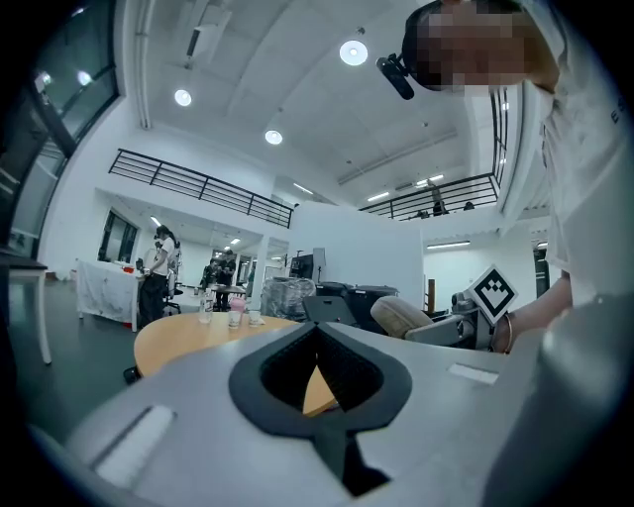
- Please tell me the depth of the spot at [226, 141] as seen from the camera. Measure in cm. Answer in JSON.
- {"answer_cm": 383.1}
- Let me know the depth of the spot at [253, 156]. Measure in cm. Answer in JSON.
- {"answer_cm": 449.5}
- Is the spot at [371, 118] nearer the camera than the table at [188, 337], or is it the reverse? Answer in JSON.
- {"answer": "table at [188, 337]"}
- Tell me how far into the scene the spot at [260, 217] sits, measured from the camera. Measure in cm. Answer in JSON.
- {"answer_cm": 483.1}
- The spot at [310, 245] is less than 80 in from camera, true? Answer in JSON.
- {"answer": false}
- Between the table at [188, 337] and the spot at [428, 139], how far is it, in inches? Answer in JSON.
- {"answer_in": 280.1}
